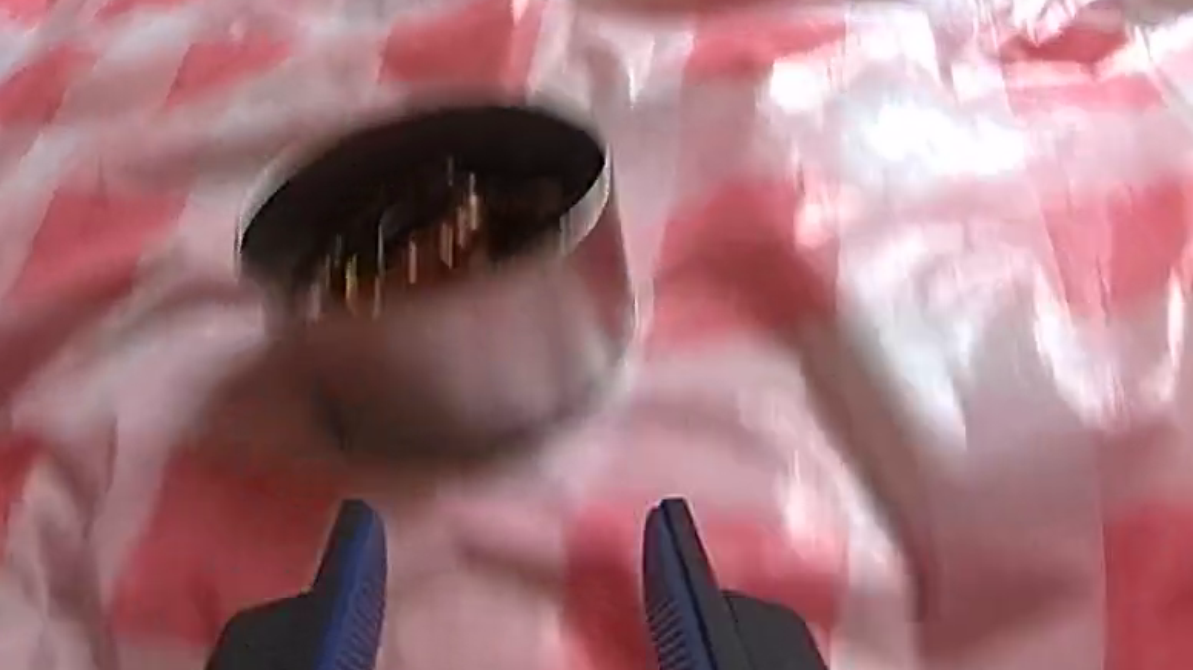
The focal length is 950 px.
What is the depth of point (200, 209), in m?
0.32
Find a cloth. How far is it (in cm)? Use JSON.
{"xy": [1189, 272], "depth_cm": 18.8}
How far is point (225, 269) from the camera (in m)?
0.29
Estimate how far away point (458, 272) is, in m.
0.25
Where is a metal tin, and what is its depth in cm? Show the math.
Location: (489, 355)
Endpoints: (279, 312), (624, 250)
Apparent span = sqrt((624 - 279)**2 + (312 - 250)**2) = 351 px
True span ~ 8.3 cm
Distance from the camera = focal length * true span / apparent span = 950 * 8.3 / 351 = 22.5 cm
